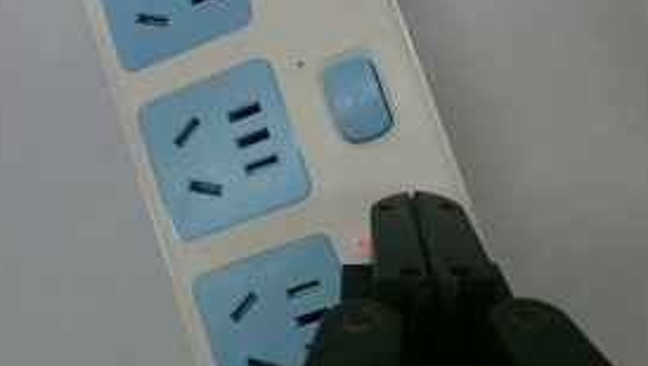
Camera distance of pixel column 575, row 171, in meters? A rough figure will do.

0.13 metres

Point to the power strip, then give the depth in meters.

column 150, row 190, 0.12 metres

